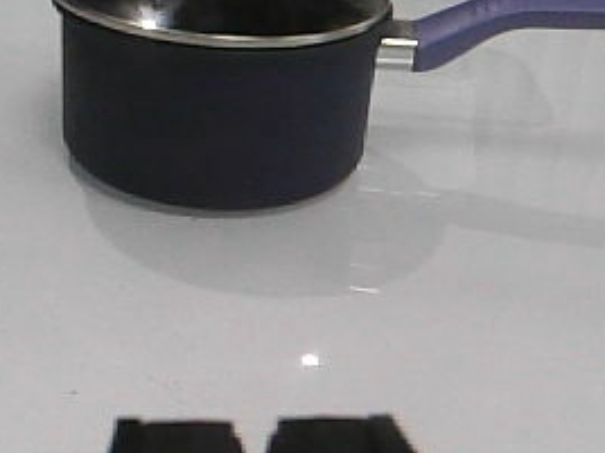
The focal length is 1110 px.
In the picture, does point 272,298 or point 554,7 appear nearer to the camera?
point 272,298

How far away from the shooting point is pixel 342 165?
1.840 ft

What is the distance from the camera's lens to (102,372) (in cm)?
41.4

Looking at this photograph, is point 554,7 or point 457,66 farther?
point 457,66

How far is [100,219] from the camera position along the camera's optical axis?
517 mm

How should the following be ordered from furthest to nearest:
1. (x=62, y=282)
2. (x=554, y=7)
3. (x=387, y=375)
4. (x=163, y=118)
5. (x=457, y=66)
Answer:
(x=457, y=66)
(x=554, y=7)
(x=163, y=118)
(x=62, y=282)
(x=387, y=375)

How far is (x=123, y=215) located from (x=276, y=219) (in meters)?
0.074

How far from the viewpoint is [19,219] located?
50.9 cm

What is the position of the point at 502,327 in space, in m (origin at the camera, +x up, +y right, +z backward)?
(-0.042, 0.083, -0.474)

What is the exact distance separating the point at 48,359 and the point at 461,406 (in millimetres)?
156

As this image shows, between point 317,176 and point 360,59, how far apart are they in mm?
61

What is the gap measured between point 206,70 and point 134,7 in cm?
6.2

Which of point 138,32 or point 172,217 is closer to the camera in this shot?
point 138,32

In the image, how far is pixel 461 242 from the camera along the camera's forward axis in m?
0.536

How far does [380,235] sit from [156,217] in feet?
0.350

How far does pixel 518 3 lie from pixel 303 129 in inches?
5.05

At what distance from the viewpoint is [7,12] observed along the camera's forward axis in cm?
76.2

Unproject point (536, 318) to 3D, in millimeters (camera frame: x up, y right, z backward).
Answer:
(-39, 99, -482)

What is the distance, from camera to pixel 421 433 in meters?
0.404

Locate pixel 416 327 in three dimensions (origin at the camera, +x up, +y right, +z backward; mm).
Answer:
(-42, 47, -465)

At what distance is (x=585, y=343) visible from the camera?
47.0cm

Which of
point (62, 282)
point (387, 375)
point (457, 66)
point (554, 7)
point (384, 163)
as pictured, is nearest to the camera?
point (387, 375)

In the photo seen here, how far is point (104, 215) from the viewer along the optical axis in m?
0.522
